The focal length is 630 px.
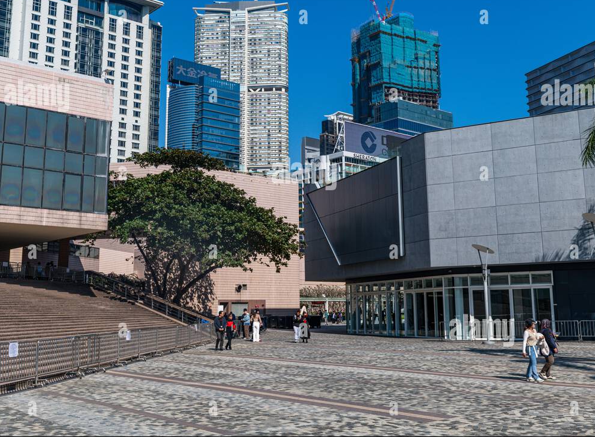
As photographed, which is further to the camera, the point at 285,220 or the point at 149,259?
the point at 285,220

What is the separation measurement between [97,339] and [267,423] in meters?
10.8

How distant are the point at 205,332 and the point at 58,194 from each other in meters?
13.7

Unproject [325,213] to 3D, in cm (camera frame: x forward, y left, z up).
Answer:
(4680, -209, 38)

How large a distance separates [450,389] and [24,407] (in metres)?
8.71

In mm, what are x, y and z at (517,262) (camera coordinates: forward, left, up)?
(32700, -11467, -2272)

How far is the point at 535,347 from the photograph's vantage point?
15.6m

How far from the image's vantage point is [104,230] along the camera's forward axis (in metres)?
40.7

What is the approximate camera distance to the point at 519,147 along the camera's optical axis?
32979 millimetres

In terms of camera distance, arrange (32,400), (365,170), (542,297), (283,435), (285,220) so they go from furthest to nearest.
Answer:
1. (285,220)
2. (365,170)
3. (542,297)
4. (32,400)
5. (283,435)

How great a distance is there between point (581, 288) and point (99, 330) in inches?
960

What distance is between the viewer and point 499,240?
33.1 meters

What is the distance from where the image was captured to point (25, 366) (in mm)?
14906

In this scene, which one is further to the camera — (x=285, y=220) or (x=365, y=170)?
(x=285, y=220)

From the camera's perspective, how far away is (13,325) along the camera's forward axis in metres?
26.3

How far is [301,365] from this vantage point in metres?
20.4

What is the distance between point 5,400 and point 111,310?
2257 centimetres

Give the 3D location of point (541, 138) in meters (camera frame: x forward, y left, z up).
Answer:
(32.49, -12.71, 4.15)

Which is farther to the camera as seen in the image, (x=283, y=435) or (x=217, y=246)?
(x=217, y=246)

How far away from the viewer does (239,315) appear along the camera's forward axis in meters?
67.4

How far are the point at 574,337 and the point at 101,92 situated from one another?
1268 inches

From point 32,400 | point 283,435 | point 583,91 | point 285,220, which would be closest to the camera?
point 283,435

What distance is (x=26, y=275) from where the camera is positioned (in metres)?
40.7
